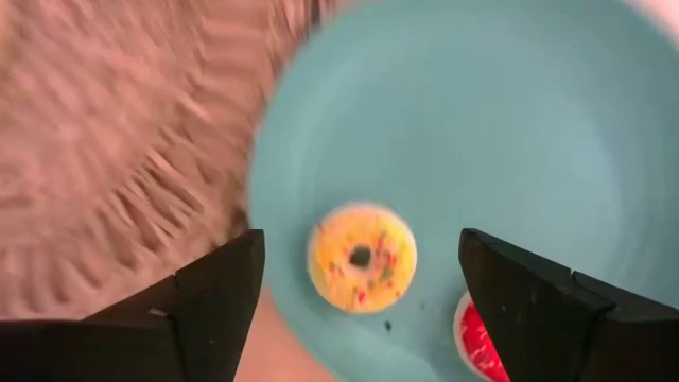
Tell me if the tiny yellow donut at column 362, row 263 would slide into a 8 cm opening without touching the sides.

yes

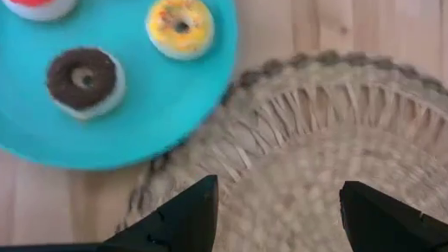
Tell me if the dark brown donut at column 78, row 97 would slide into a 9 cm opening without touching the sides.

yes

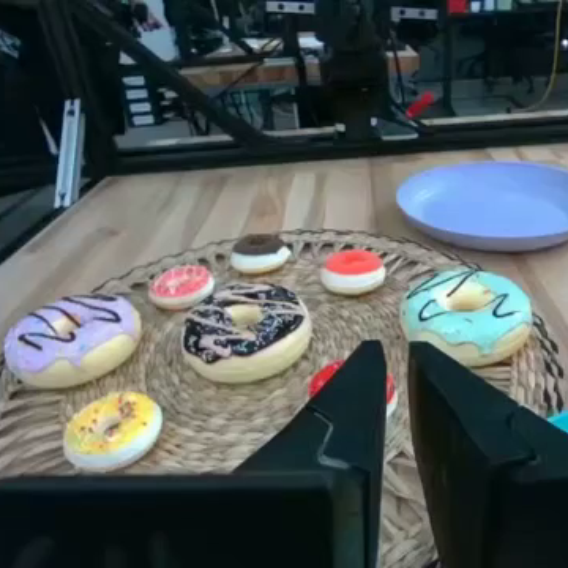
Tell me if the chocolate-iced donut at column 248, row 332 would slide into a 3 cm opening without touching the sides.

no

